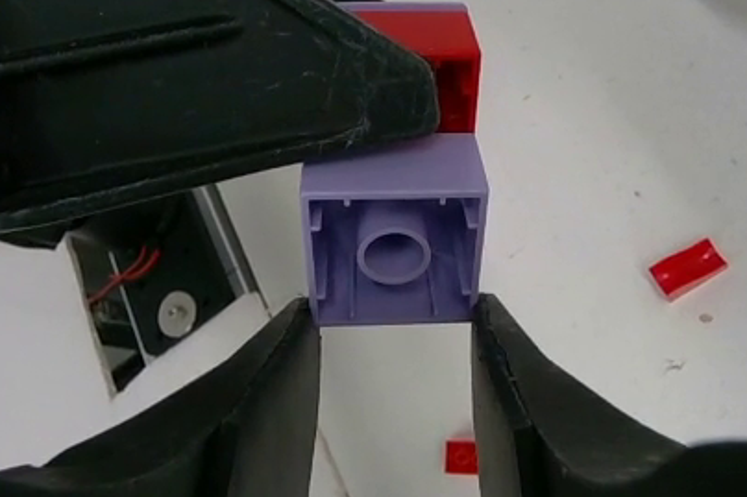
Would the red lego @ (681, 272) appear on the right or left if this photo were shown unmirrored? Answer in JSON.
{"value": "right"}
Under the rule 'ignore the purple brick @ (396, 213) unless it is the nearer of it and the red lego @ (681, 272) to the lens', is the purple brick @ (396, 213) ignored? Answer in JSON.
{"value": "no"}
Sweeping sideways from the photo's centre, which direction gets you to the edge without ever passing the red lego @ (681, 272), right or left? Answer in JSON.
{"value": "left"}
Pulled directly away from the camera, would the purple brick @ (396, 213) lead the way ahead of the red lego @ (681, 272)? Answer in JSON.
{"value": "no"}
